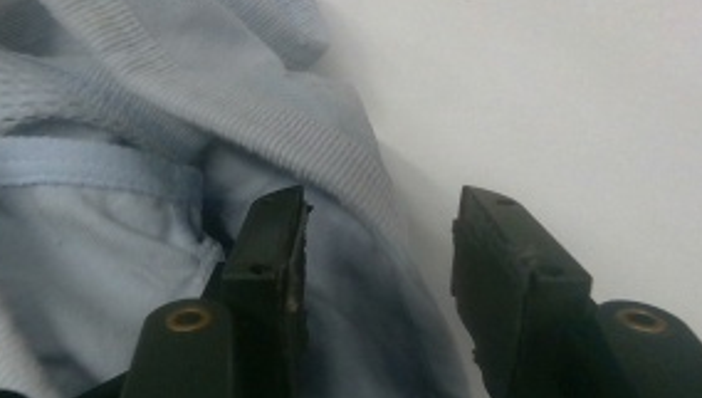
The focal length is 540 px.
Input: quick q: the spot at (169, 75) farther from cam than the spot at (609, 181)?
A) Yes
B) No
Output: B)
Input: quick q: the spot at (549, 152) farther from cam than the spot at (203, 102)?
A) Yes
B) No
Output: A)
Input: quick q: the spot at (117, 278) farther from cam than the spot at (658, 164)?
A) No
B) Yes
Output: A)
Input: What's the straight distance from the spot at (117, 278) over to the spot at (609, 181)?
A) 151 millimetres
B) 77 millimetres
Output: A)
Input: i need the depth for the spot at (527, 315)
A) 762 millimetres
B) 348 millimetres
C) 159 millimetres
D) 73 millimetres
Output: D)
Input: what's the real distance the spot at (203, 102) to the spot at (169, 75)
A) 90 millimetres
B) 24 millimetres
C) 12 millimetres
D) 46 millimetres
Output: C)
